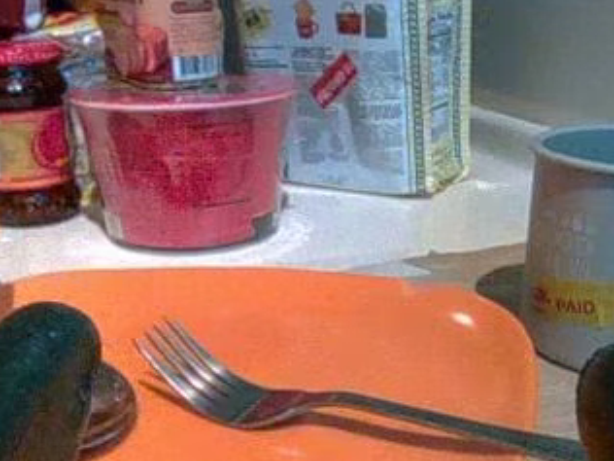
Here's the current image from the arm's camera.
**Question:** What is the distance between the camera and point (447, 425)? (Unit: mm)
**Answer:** 224 mm from the camera.

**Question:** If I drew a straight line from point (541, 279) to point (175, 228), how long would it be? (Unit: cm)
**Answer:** Approximately 20.1 cm.

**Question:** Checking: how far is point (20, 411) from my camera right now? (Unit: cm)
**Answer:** It's roughly 7.2 cm from the lens.

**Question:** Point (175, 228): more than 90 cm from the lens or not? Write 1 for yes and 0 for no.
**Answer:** 0

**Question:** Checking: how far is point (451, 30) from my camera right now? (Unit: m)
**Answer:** Somewhere near 0.513 m.

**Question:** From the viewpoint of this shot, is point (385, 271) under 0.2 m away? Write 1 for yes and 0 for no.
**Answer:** 0

